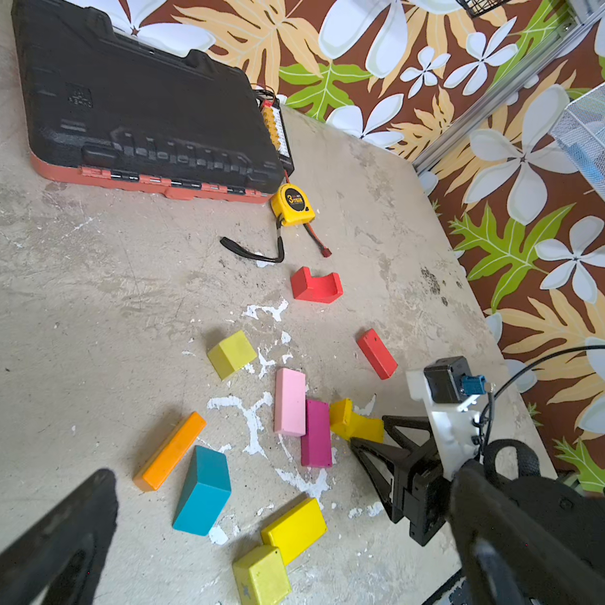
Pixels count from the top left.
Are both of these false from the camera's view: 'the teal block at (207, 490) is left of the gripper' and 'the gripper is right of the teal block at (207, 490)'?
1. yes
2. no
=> 2
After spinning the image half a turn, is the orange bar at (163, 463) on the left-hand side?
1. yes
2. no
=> 2
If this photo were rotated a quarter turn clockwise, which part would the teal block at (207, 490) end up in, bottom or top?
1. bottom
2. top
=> 2
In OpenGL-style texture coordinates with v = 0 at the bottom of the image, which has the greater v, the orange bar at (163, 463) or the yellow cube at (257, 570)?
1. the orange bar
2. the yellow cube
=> 1
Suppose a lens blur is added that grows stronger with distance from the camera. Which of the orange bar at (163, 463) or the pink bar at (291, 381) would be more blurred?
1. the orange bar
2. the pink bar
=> 2
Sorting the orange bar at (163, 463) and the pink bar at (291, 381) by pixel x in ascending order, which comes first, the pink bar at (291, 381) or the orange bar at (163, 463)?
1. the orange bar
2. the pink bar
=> 1
